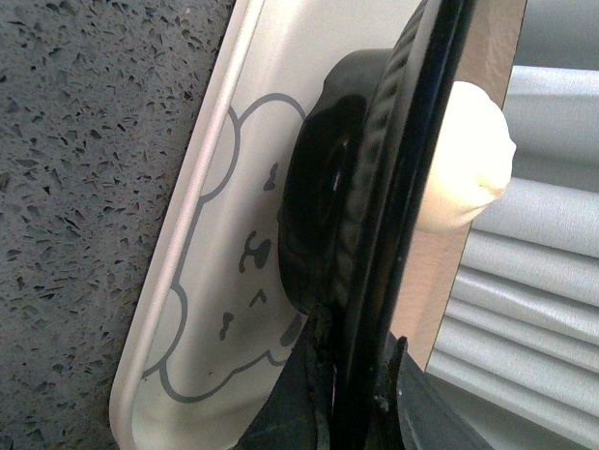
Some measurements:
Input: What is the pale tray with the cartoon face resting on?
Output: It is resting on a dark grey speckled surface.
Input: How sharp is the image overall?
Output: Somewhat soft and grainy
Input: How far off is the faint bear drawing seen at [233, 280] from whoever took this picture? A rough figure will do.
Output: around 13 centimetres
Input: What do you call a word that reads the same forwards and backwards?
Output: A word that reads the same in both directions is called a palindrome.
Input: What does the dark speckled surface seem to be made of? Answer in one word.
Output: Stone
